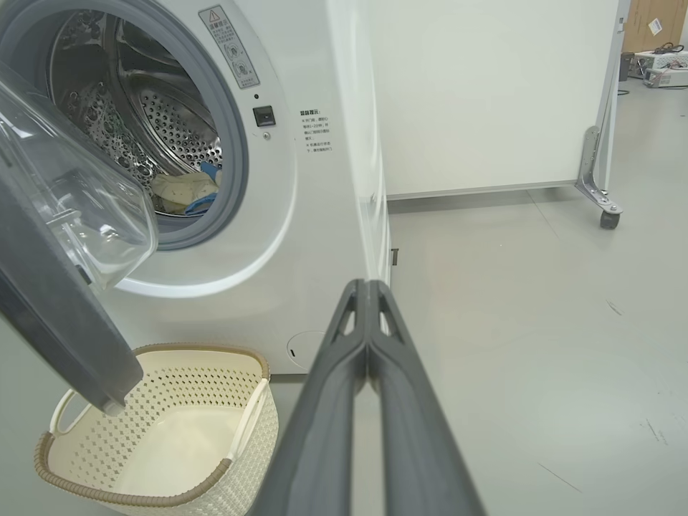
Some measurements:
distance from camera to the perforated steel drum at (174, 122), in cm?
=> about 67.2 centimetres
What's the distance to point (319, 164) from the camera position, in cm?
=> about 37.1 centimetres
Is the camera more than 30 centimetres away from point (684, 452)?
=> yes
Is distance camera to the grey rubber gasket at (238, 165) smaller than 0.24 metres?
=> no
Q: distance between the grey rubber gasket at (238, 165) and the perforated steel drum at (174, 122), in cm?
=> about 37.5 centimetres
